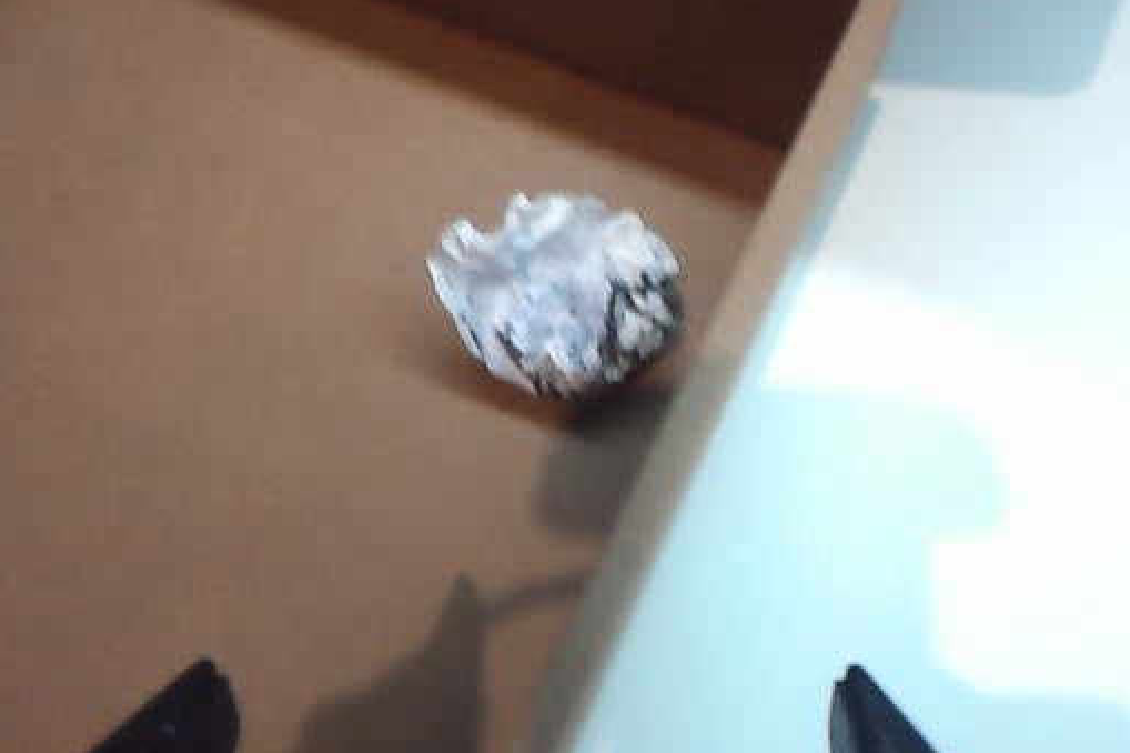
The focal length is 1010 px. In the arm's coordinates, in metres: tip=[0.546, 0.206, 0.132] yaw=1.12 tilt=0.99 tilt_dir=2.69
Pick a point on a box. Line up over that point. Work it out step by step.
Box: pixel (247, 34)
Where the gripper would land: (558, 721)
Error right in the picture ≈ -0.083 m
Error up in the picture ≈ 0.146 m
Picture right, in the arm's axes = (cos(yaw), sin(yaw)) = (cos(1.12), sin(1.12)) = (0.436, 0.900)
Picture up, in the arm's axes = (-sin(yaw), cos(yaw)) = (-0.900, 0.436)
Move = error right × picture right + error up × picture up = -0.083 × (0.436, 0.900) + 0.146 × (-0.900, 0.436) = (-0.168, -0.011) m
New position = tip + move = (0.546, 0.206) + (-0.168, -0.011) = (0.378, 0.195) m
Length of the move = √((-0.168)² + (-0.011)²) = 0.168 m
Already lined up (within 0.02 m)? 0.168 ≥ 0.02, so no
